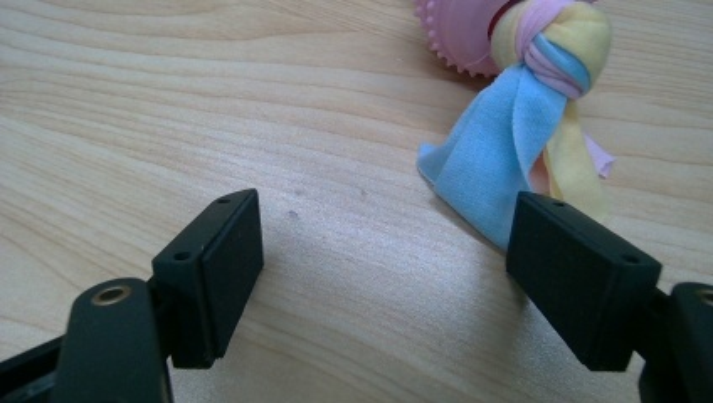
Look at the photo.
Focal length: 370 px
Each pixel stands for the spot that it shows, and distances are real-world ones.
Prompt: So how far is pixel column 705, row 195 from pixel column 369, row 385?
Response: About 119 mm.

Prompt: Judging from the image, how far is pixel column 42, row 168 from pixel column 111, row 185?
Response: About 25 mm.

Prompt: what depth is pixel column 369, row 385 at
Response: About 89 mm.

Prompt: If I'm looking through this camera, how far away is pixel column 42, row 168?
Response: About 118 mm.

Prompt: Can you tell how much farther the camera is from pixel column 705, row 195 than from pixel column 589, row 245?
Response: About 50 mm.

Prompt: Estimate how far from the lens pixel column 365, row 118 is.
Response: About 128 mm.

